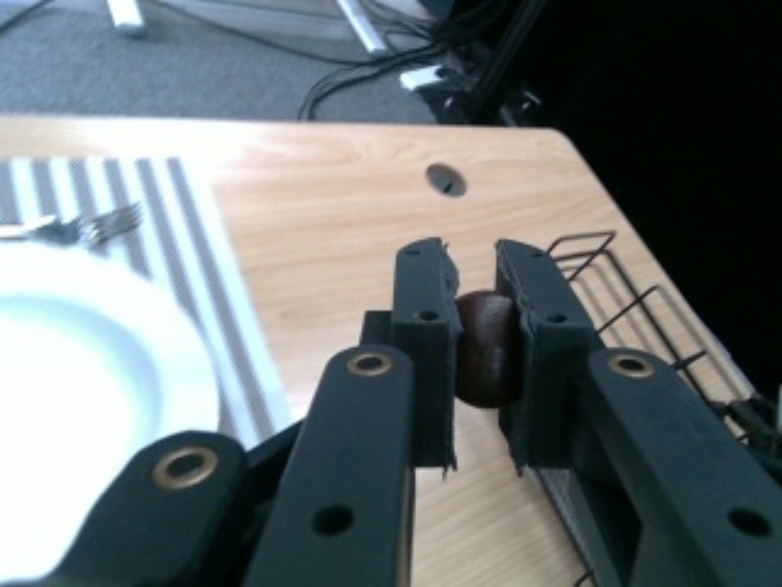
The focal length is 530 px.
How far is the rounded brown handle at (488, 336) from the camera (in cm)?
9.7
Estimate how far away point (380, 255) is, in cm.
47.8
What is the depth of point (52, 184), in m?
0.384
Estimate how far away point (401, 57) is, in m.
1.928
